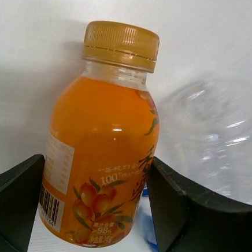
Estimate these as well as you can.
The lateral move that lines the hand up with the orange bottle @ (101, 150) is 0.5 centimetres to the right.
